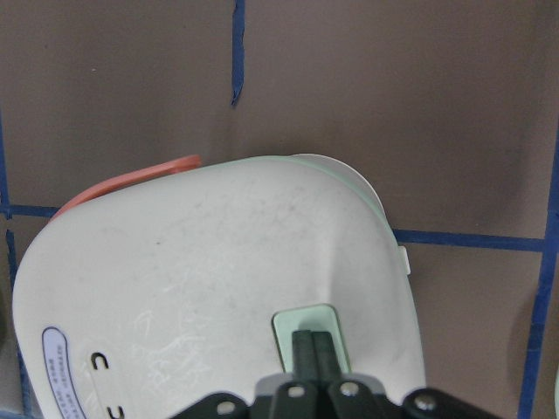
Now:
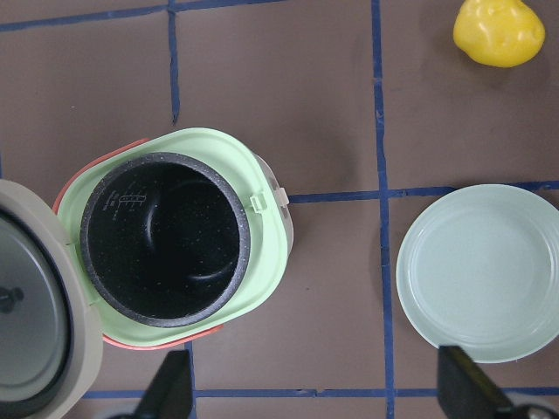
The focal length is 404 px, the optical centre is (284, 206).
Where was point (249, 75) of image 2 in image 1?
[354, 38]
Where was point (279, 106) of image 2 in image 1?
[397, 91]
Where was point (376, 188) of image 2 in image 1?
[541, 235]
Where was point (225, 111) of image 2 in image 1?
[312, 93]
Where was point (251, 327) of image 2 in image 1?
hidden
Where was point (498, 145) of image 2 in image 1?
out of view
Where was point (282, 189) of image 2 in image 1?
[405, 246]
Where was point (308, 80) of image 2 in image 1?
[452, 52]
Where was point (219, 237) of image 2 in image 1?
hidden
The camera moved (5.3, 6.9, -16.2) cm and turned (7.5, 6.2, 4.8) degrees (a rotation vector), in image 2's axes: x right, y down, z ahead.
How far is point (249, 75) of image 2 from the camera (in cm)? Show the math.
Match in image 1: (354, 38)
Lens distortion: small
With the camera's turn undone = (354, 38) rotated by (-7.5, -6.2, -4.8) degrees = (296, 95)
Shift in x = 296 - 249 = 47 px
Pixels from centre = 296 - 284 = 12 px
Depth = (focal length × move right - pixels from centre × move ahead) / shift = (404 × 5.3 - 12 × (-16.2)) / 47 = (2141.2 - (-194.4)) / 47 = 2335.6 / 47 = 49.7 cm
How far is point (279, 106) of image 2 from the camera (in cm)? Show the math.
Match in image 1: (397, 91)
Lens distortion: small
With the camera's turn undone = (397, 91) rotated by (-7.5, -6.2, -4.8) degrees = (341, 142)
Shift in x = 341 - 279 = 62 px
Pixels from centre = 341 - 284 = 57 px
Depth = (focal length × move right - pixels from centre × move ahead) / shift = (404 × 5.3 - 57 × (-16.2)) / 62 = (2141.2 - (-923.4)) / 62 = 3064.6 / 62 = 49.4 cm
